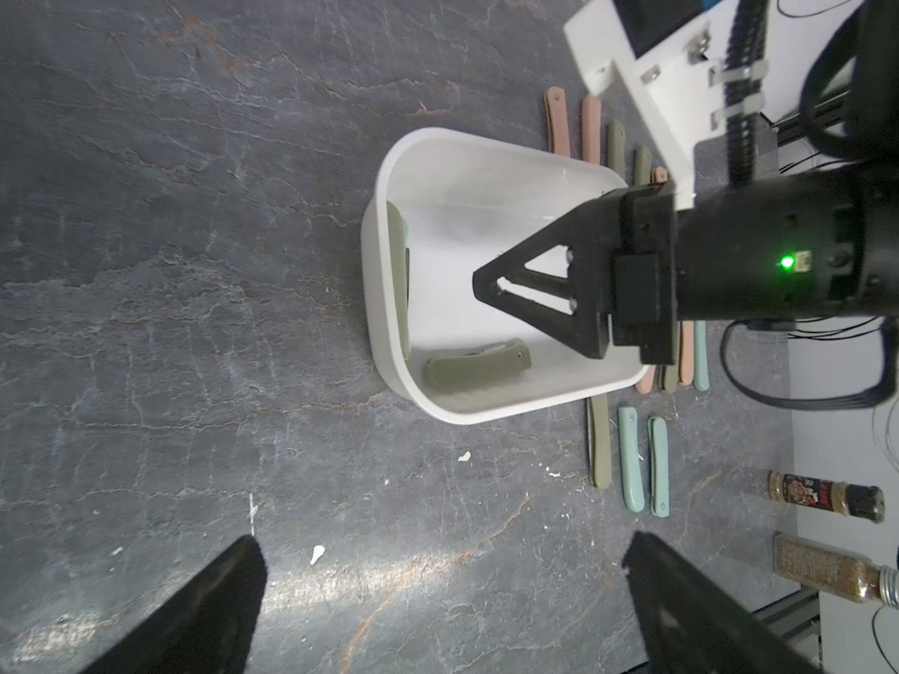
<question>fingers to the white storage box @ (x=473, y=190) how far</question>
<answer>The white storage box is 9.9 inches away.</answer>
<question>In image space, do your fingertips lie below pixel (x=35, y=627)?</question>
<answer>No.</answer>
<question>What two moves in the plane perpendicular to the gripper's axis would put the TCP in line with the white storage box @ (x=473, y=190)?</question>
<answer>Shift 0.9 inches right and 1.8 inches up.</answer>
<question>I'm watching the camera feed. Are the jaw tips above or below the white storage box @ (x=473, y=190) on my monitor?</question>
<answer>The jaw tips appear below the white storage box @ (x=473, y=190) in the picture.</answer>
